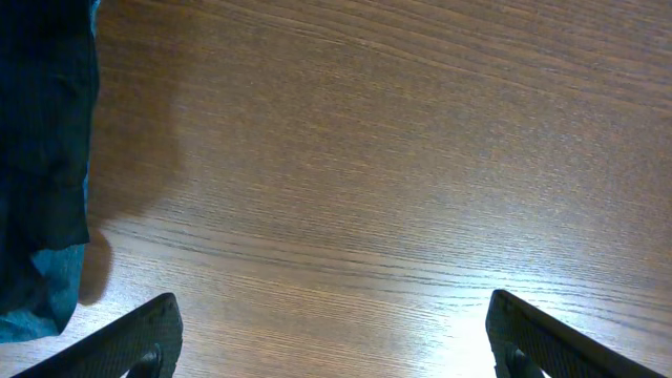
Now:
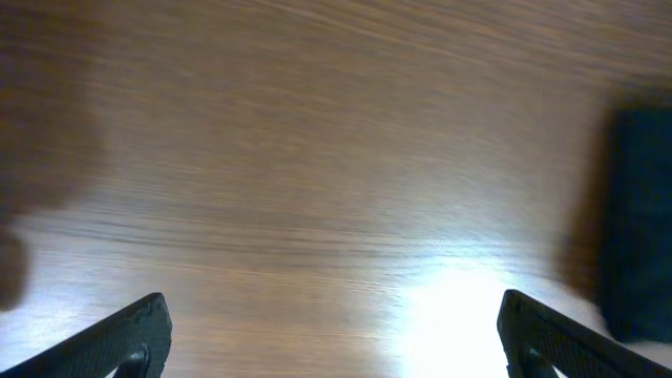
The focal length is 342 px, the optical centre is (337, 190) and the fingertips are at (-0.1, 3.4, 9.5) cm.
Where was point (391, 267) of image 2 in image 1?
[445, 296]
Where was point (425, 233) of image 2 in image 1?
[483, 264]
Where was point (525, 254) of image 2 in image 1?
[591, 295]
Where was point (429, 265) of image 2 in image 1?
[486, 297]
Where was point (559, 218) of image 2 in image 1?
[633, 258]
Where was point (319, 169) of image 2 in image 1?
[378, 193]
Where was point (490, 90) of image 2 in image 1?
[561, 122]
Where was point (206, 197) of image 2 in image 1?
[269, 214]
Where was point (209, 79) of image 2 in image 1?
[282, 104]
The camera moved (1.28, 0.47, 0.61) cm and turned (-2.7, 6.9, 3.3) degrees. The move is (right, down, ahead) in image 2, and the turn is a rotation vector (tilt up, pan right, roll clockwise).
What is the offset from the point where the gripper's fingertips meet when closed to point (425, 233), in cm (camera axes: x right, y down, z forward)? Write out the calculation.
Same point in image 1: (483, 264)
Lens distortion: small
Without the rotation = (483, 264) rotated by (2.7, -6.9, -3.3) degrees = (439, 238)
Shift in x = 439 − 425 = 14 px
Pixels from centre = 439 − 337 = 102 px
Depth = (focal length × move right − pixels from centre × move ahead) ÷ shift = (342 × 1.28 − 102 × 0.61) ÷ 14 = (437.76 − 62.22) ÷ 14 = 375.54 ÷ 14 = 26.8 cm
Right of the camera = (x − centre x) × depth ÷ focal length = (425 − 337) × 26.8 ÷ 342 = 6.9 cm
Down from the camera = (y − centre y) × depth ÷ focal length = (233 − 190) × 26.8 ÷ 342 = 3.4 cm
From the fingertips = (right, down, depth) − fingertips = (6.9, 3.4, 26.8) − (-0.1, 3.4, 9.5) = (7.0, 0.0, 17.3) cm
If I closed now, would that point be between the fingertips? no
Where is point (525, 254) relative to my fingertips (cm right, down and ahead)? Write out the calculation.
Same point in image 1: (591, 295)
Lens distortion: small, but there's too little parallax to triangulate reliably
Depth by eye ≈ 28.7 cm
Right of the camera ≈ 15.9 cm
Down from the camera ≈ 5.5 cm
From the fingertips = (right, down, depth) − fingertips = (15.9, 5.5, 28.7) − (-0.1, 3.4, 9.5) = (16.0, 2.1, 19.2) cm
If I closed now, would that point be between the fingertips? no
